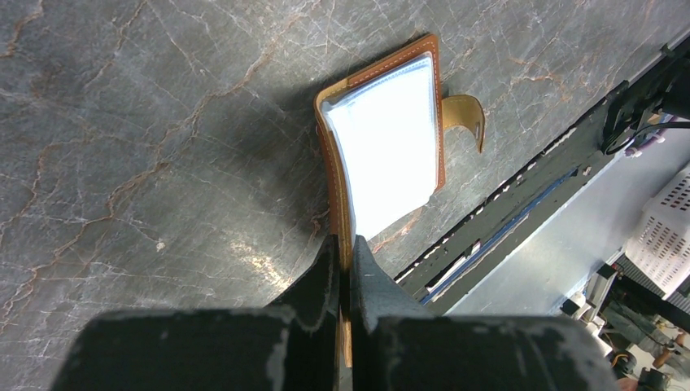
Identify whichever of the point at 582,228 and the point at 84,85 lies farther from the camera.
the point at 582,228
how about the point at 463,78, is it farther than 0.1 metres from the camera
yep
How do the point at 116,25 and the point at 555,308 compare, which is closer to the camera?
the point at 116,25
